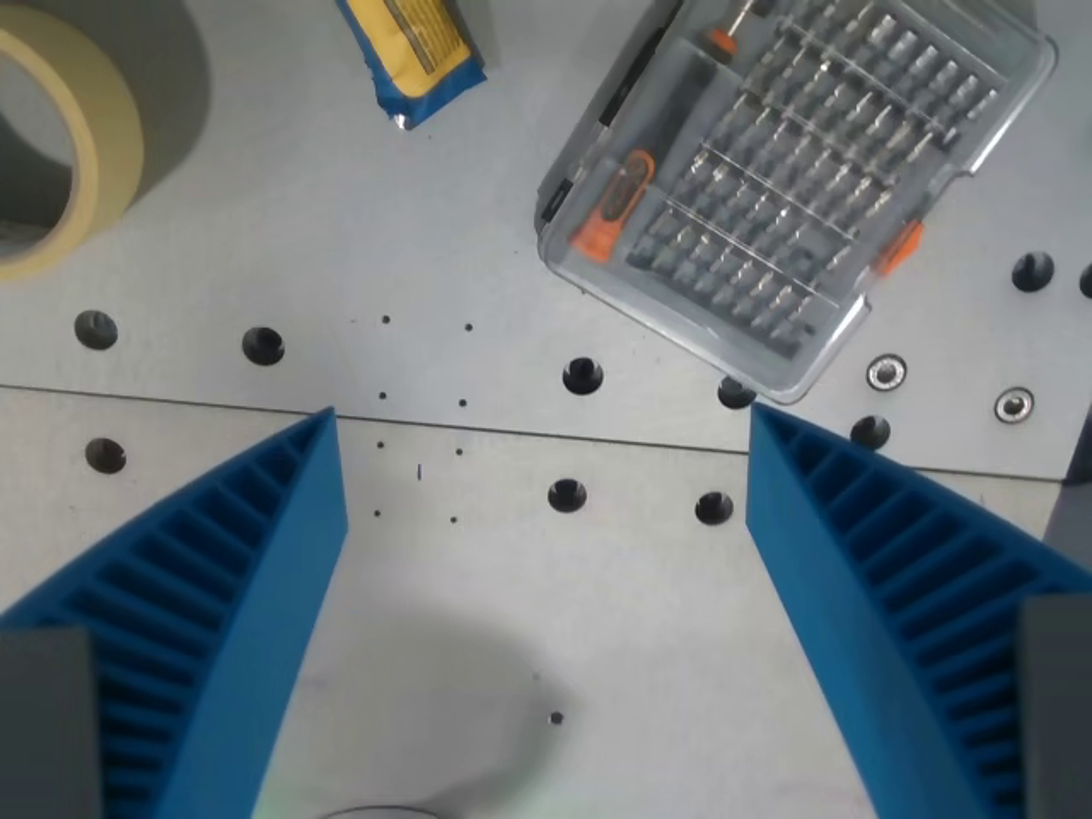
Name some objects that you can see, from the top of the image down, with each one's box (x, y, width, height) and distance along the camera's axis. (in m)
1. screwdriver bit set case: [539, 0, 517, 403]; 0.403 m
2. yellow blue snack packet: [338, 0, 148, 130]; 0.376 m
3. yellow masking tape roll: [0, 5, 143, 273]; 0.376 m

